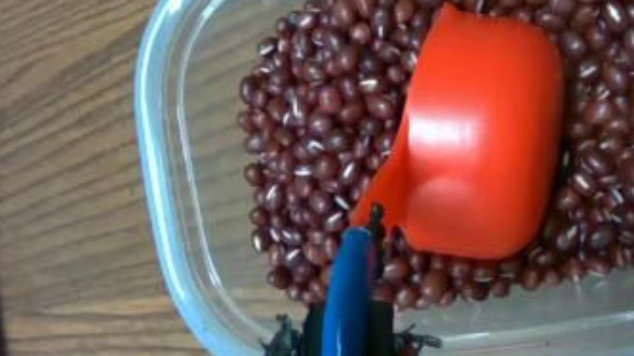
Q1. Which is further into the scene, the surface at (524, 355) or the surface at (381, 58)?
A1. My answer is the surface at (381, 58).

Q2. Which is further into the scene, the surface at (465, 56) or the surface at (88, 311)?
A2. My answer is the surface at (88, 311).

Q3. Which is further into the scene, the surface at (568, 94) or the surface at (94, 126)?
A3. My answer is the surface at (94, 126).

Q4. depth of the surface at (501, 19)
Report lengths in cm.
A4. About 15.0 cm.

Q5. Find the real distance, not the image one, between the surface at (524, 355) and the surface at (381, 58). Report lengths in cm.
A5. Estimated: 8.3 cm.

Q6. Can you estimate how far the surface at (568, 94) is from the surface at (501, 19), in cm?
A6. Roughly 2.5 cm.

